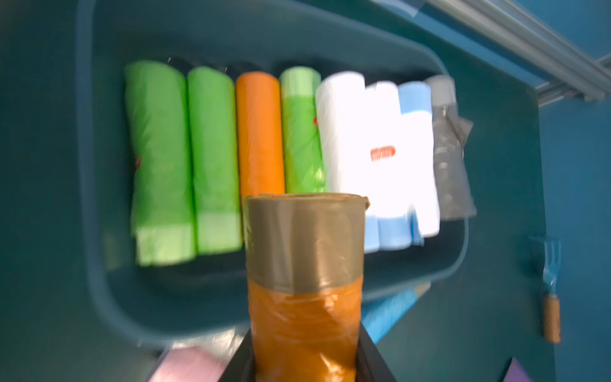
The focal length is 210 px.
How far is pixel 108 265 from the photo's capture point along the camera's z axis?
0.435ft

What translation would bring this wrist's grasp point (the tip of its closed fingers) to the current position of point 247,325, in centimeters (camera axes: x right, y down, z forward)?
(-3.9, 3.0, 5.8)

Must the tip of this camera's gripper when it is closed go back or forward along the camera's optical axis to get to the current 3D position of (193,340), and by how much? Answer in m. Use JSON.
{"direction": "forward", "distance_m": 0.044}

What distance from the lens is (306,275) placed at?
0.210ft

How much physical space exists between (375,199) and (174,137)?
0.581 ft

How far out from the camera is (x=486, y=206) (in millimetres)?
384

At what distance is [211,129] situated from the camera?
0.589 ft

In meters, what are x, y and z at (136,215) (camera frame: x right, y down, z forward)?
(-0.123, 0.006, 0.159)

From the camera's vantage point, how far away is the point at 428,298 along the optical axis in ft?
1.040

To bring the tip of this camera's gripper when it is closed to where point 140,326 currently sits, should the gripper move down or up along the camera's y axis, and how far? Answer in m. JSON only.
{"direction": "down", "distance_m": 0.019}

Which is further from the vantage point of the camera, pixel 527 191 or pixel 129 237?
pixel 527 191

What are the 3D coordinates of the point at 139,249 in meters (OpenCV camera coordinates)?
(-0.119, 0.029, 0.157)

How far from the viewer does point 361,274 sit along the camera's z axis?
75 mm

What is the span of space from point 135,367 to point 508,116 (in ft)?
2.245

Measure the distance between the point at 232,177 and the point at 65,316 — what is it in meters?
0.166

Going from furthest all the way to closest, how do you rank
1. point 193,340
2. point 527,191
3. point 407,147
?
point 527,191 > point 407,147 > point 193,340

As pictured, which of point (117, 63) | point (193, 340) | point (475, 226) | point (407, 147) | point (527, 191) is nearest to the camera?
point (193, 340)

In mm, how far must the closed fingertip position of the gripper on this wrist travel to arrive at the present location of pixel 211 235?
114

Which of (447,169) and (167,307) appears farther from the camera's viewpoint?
(447,169)

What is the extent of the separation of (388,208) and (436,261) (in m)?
0.108

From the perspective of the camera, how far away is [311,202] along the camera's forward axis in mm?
63

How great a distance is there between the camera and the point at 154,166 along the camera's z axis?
16.2 centimetres

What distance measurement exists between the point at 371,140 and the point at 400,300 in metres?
0.173

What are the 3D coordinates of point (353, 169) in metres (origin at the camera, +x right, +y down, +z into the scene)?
(0.045, -0.029, 0.185)

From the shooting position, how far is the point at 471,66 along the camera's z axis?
0.391m

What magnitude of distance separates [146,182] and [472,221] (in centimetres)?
46.1

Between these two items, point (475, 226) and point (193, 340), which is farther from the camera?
point (475, 226)
